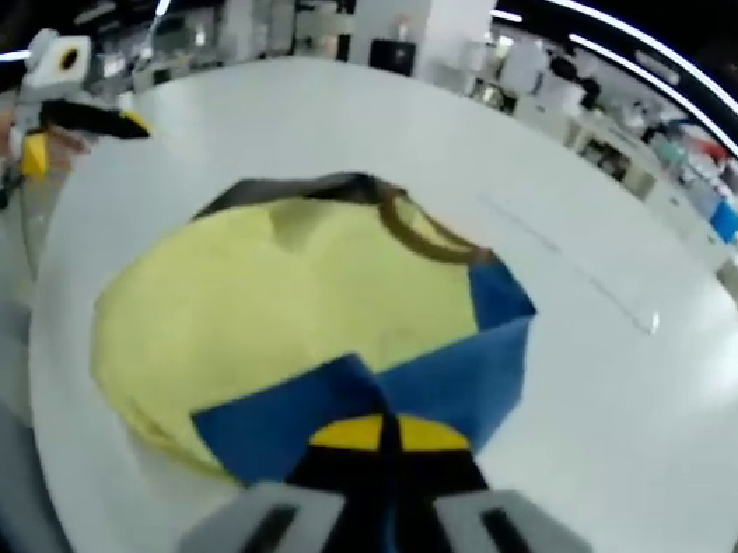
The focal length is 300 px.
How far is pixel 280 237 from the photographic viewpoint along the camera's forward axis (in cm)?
25.4

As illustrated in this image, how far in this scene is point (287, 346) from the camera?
0.182m

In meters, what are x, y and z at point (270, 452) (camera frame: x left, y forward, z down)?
(0.045, 0.111, 0.080)

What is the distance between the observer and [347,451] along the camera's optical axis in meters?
0.083

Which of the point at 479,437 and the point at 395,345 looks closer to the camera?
the point at 479,437

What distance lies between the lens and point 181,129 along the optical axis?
460mm

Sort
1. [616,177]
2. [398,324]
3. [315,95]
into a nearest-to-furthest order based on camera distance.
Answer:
1. [398,324]
2. [315,95]
3. [616,177]

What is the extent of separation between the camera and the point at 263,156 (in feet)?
1.238

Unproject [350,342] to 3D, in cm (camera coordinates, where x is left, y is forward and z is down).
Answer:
(1.2, 19.4, 4.4)

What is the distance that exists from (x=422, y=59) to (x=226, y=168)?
8.432 ft

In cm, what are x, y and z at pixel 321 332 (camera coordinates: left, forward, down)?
(3.3, 19.6, 3.8)

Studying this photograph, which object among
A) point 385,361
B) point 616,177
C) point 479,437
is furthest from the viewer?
point 616,177

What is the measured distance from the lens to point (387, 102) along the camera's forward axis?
649 mm

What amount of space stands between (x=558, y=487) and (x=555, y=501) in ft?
0.035

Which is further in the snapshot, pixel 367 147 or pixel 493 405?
pixel 367 147

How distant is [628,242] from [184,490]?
64.2 centimetres

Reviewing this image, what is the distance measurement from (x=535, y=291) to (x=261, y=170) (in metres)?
0.354

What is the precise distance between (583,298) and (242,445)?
0.328 metres

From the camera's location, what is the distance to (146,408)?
3.91 inches

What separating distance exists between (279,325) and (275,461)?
96 mm

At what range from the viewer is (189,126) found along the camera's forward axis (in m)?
0.471

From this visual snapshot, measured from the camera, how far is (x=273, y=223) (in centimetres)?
26.2

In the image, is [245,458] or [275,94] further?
[275,94]
